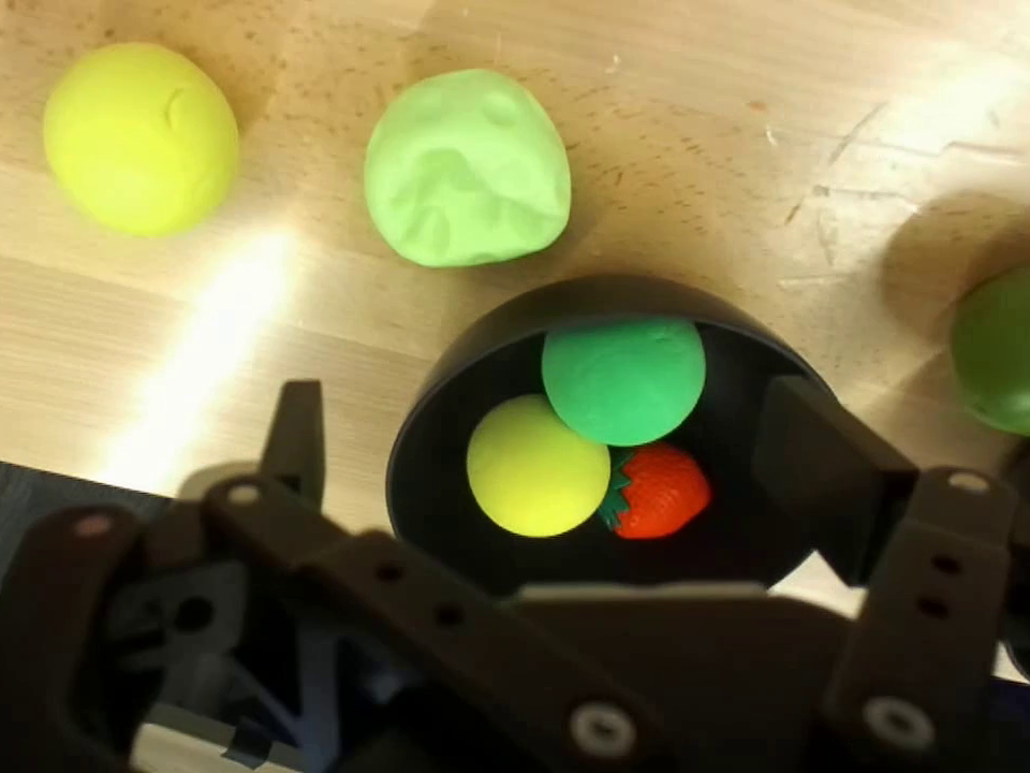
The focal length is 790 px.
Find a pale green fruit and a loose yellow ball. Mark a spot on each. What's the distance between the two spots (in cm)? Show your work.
Pale green fruit: pixel (469, 170), depth ≈ 23.6 cm
Loose yellow ball: pixel (142, 140), depth ≈ 23.4 cm
Difference across the image ≈ 9.8 cm
Depth difference = 23.6 - 23.4 = 0.2 cm
Straight-line distance = √(difference across the image² + depth difference²) = √(9.8² + 0.2²) = 9.8 cm
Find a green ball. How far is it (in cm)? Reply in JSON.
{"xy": [624, 381], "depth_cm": 26.4}
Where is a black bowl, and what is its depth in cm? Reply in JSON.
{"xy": [431, 478], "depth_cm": 32.4}
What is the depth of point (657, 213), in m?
0.288
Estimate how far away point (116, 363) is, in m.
0.350
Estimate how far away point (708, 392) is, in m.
0.319
